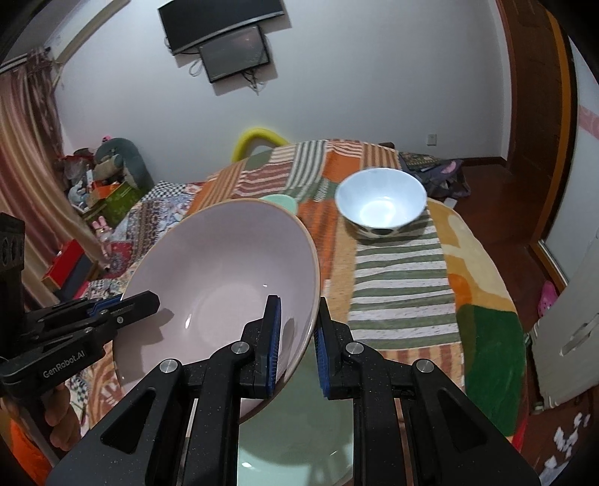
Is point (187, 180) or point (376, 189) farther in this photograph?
point (187, 180)

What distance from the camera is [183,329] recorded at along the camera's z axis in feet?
0.52

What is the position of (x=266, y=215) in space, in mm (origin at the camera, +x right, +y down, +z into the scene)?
(-17, -21, 148)

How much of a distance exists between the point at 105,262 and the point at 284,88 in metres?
1.42

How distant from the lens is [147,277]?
0.16 meters

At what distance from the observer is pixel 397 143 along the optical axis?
1411 mm

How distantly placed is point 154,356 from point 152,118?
1743 millimetres

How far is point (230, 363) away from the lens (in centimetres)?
6.8

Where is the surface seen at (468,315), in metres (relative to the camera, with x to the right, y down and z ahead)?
(0.206, 0.078, 0.207)

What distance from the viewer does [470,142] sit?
1.31 m

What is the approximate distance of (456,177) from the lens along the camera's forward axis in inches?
44.90

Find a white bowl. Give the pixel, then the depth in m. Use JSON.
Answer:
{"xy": [381, 206], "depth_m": 0.376}

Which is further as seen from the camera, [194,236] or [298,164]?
[298,164]

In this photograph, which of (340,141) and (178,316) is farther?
(340,141)

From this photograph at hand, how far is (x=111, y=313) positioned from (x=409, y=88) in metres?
1.74

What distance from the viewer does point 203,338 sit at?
155 millimetres

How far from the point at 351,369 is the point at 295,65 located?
1525mm

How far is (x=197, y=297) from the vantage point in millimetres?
172
